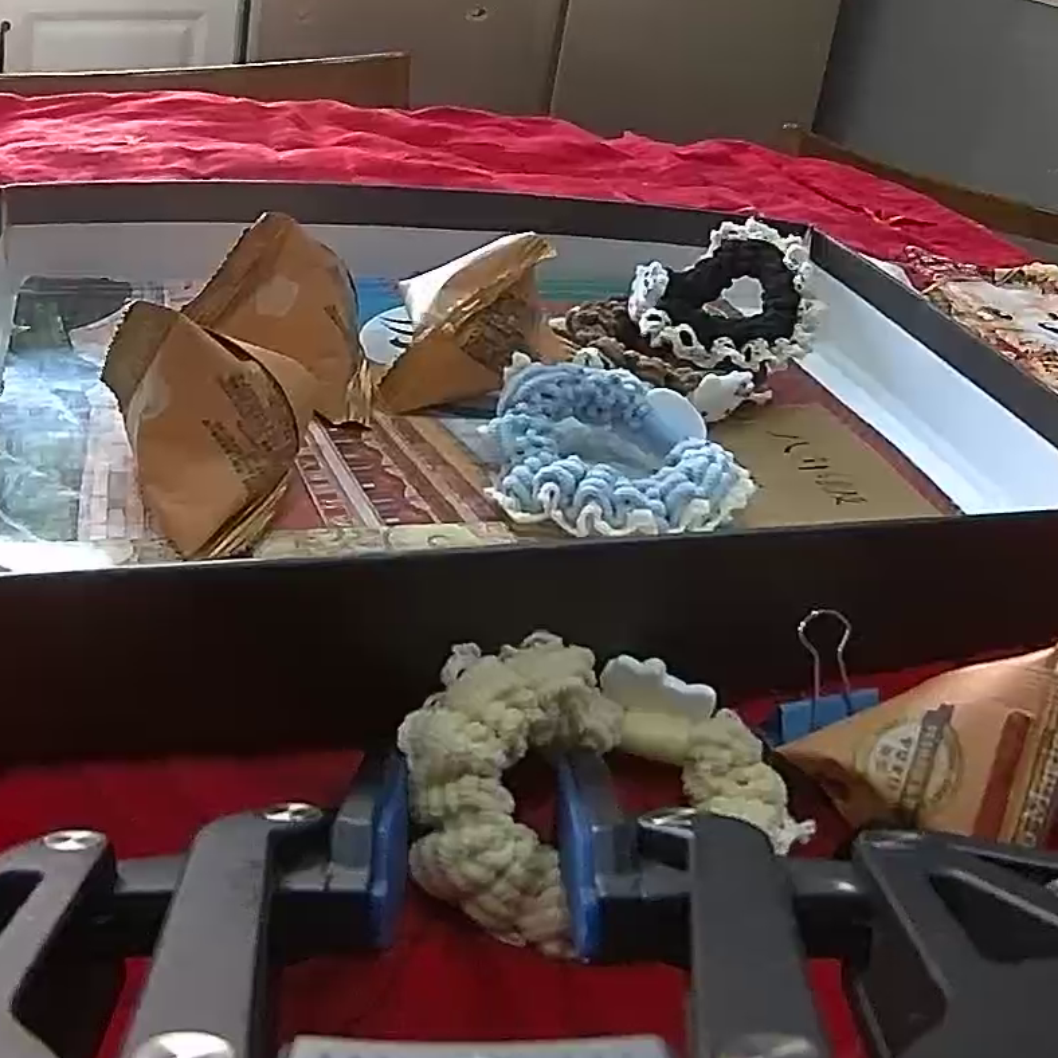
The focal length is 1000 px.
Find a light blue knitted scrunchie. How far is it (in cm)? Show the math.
Location: (578, 431)
Edges: (499, 444), (734, 459)
Size in pixels = sqrt((734 - 499)**2 + (459 - 444)**2) = 235 px
Actual size ~ 5.7 cm
Distance = focal length * actual size / size in pixels = 1000 * 5.7 / 235 = 24.3 cm
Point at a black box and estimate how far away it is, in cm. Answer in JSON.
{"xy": [273, 650], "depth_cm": 16.0}
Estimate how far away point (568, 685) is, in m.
0.165
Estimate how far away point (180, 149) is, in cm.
46.9
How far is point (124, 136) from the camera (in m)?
0.479
